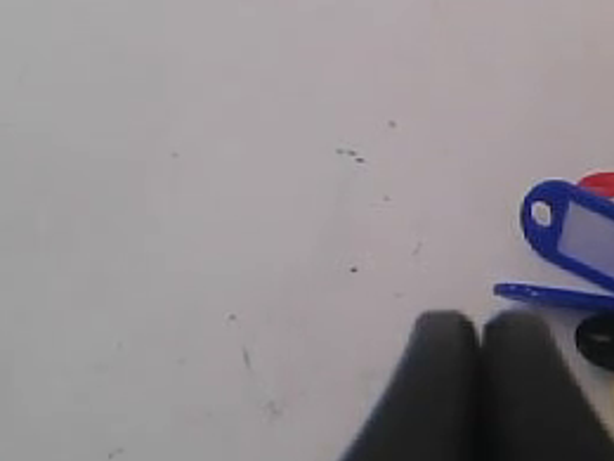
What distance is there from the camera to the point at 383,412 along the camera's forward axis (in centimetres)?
9.7

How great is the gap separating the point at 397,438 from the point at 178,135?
0.260 metres

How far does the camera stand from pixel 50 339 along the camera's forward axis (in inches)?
11.91

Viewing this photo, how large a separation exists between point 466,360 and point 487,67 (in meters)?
0.252

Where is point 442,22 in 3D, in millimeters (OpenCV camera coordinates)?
(42, -66, 363)

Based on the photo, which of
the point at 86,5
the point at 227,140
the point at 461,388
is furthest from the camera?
the point at 86,5

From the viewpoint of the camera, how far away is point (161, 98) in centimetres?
35.7

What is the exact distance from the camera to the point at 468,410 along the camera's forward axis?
0.313 ft

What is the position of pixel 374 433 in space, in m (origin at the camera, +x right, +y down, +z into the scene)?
(0.005, 0.016, 0.094)

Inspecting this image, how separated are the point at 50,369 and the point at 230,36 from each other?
126 mm

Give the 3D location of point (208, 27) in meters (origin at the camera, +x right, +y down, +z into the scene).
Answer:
(-0.032, -0.065, 0.377)

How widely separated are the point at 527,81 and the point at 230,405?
13.1 centimetres

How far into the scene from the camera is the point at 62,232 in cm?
32.6

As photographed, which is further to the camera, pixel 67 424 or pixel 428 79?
pixel 428 79

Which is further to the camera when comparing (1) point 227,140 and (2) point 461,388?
(1) point 227,140

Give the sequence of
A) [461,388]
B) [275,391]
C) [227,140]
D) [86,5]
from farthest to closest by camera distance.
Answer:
[86,5], [227,140], [275,391], [461,388]

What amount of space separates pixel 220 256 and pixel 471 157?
0.073m

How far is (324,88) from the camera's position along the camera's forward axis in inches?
13.77

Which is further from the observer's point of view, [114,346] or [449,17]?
[449,17]

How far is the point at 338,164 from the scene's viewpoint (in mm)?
328

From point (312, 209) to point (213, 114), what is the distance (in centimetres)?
5.1

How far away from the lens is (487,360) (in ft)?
0.342

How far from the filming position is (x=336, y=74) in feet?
1.158
